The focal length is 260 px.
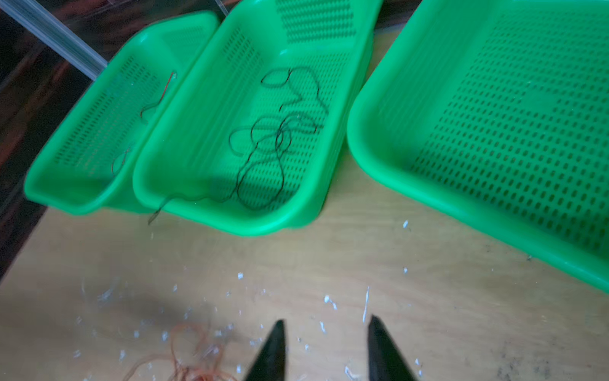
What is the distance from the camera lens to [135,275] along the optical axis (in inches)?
15.96

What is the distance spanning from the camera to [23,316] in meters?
0.47

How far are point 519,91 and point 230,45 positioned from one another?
41.1 cm

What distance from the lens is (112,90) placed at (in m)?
0.55

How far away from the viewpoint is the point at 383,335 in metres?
0.08

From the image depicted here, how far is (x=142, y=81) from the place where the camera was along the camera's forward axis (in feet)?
1.91

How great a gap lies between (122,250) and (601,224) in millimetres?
600

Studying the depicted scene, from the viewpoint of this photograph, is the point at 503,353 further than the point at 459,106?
No

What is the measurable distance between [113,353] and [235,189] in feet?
0.82

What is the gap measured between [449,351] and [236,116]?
0.41 metres

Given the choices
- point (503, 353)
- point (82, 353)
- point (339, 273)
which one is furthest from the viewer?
point (82, 353)

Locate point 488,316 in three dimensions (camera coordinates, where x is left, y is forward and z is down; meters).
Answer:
(-0.157, 0.208, 0.100)

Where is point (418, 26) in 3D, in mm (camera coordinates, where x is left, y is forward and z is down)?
(-117, 248, -156)

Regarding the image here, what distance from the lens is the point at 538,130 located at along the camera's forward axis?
0.24 metres

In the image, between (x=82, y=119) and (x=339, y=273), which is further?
(x=82, y=119)

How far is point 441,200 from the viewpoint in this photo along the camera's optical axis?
0.17 metres

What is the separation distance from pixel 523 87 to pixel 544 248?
223mm

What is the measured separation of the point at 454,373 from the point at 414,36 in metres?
0.29

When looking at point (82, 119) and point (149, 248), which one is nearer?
point (149, 248)

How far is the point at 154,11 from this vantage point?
1.739 ft

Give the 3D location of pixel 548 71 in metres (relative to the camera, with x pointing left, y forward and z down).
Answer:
(-0.276, 0.264, -0.127)

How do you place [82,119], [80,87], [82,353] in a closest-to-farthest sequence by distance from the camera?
[82,353]
[82,119]
[80,87]

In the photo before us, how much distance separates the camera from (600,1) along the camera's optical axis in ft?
0.87
